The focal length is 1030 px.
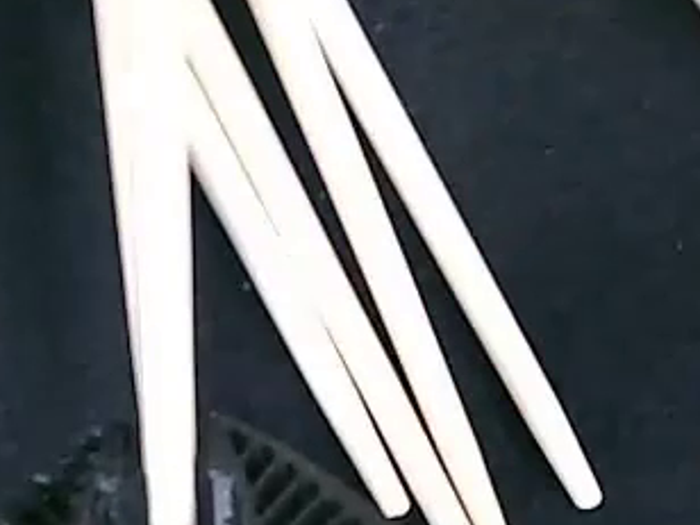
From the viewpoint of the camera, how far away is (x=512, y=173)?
150 mm

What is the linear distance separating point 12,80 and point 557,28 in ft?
0.24

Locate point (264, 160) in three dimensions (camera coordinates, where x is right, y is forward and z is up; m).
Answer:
(-0.011, 0.137, 0.014)

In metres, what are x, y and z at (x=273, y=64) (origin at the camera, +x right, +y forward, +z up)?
(-0.010, 0.137, 0.026)

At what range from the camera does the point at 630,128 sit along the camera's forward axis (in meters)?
0.15

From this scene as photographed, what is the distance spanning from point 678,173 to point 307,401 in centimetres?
6.3

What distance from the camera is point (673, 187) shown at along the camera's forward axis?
157mm

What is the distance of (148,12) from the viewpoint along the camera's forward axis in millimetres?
107

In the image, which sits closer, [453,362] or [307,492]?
[307,492]

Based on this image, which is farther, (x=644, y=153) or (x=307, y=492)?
(x=644, y=153)

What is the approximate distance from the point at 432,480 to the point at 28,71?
0.09m

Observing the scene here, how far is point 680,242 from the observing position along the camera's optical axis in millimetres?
161

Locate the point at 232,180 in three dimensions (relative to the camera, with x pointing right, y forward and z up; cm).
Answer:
(-1.6, 13.7, 1.1)

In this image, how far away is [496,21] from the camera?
141 mm

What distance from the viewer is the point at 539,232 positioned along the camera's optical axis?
0.506 feet

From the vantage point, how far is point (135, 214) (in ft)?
0.37

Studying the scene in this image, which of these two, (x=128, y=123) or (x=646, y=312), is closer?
(x=128, y=123)

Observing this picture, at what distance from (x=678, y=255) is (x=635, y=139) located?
0.068ft

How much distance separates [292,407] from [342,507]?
0.04m

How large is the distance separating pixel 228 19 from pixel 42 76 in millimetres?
25

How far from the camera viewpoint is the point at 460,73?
0.468 ft
